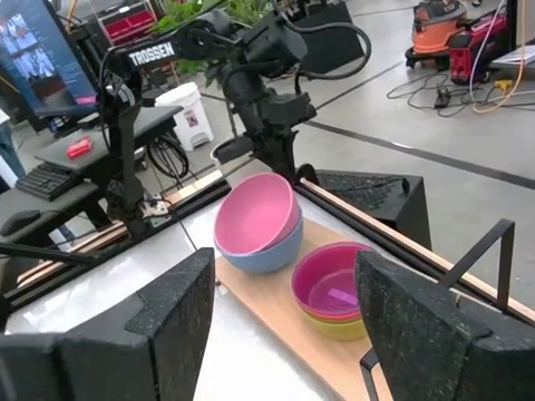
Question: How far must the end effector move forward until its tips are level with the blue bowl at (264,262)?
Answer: roughly 38.2 centimeters

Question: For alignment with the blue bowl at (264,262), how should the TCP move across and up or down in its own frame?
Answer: 0.6 centimeters right, 22.1 centimeters down

